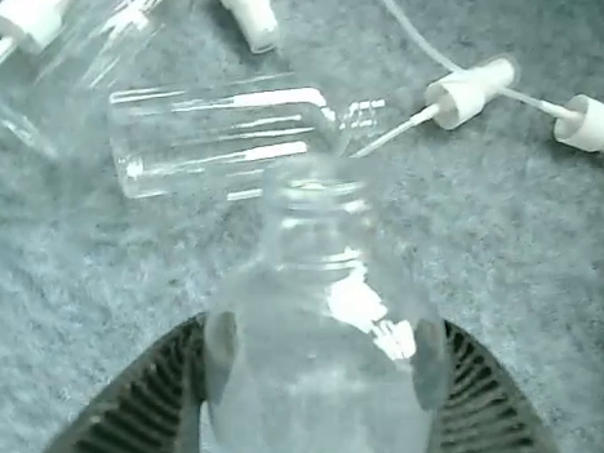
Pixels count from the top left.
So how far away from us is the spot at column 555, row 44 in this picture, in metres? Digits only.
0.30
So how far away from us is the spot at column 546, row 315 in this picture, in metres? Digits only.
0.26
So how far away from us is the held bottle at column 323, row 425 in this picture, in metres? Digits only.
0.10
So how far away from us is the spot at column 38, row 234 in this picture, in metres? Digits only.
0.24
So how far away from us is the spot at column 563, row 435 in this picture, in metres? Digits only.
0.25
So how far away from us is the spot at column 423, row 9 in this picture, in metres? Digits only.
0.29
